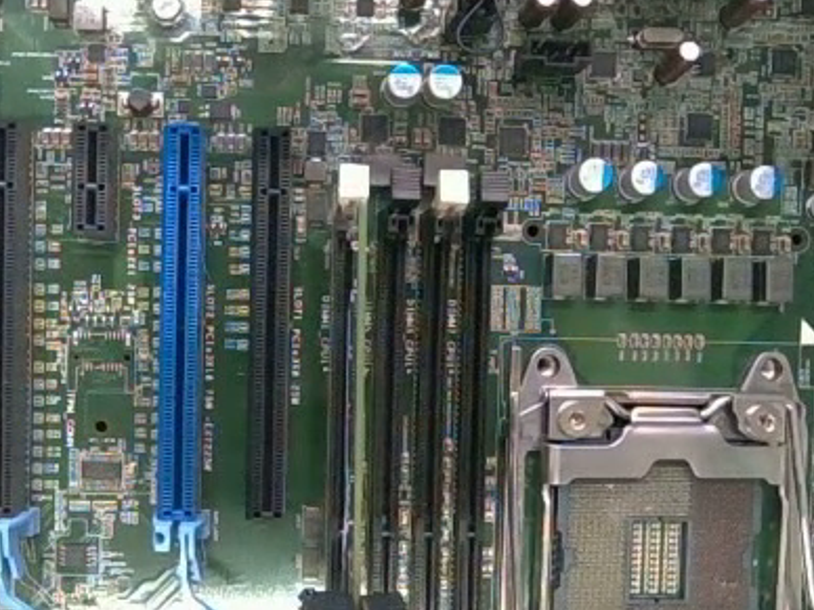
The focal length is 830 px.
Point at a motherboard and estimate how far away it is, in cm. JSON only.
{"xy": [93, 416], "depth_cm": 19.8}
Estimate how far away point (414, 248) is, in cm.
19.8
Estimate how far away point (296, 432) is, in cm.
20.0
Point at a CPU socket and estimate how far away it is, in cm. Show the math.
Location: (659, 550)
Edges: (498, 543), (812, 552)
Apparent size = sqrt((812 - 498)**2 + (552 - 543)**2) = 314 px
Actual size ~ 7.8 cm
Depth = focal length * actual size / apparent size = 830 * 7.8 / 314 = 20.6 cm
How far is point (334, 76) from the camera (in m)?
0.198
